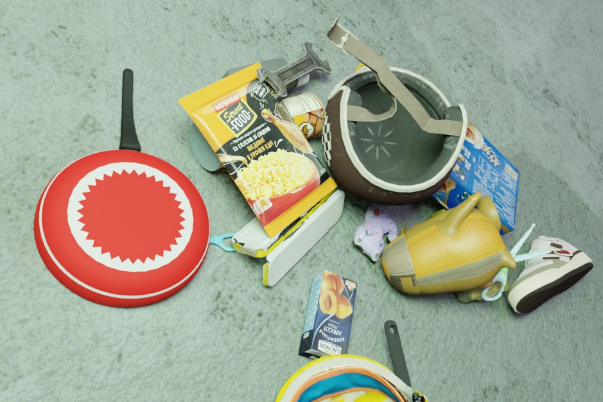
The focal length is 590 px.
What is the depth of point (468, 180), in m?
1.06
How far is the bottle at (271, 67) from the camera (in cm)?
95.8
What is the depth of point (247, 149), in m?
0.83
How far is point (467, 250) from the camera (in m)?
1.10
